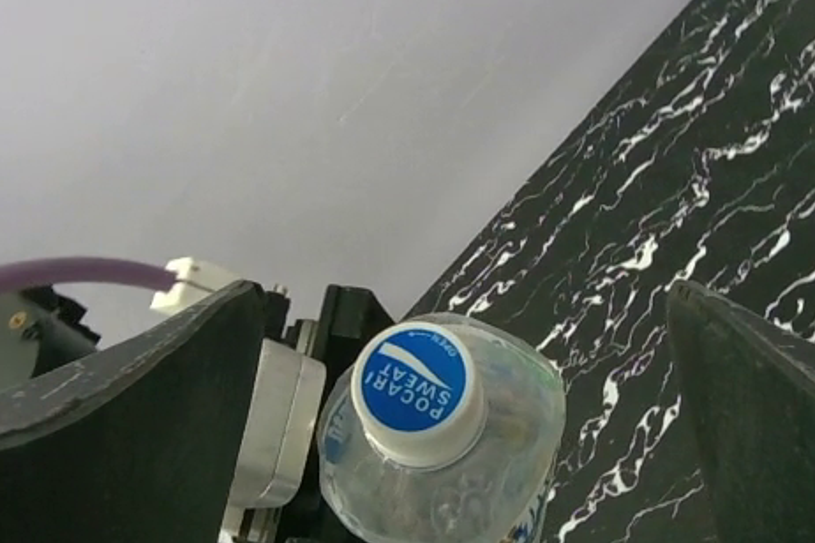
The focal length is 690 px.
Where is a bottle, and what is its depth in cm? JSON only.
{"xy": [443, 420], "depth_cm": 15.3}
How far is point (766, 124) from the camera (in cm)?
66.0
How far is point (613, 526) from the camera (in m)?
0.520
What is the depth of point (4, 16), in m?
0.638
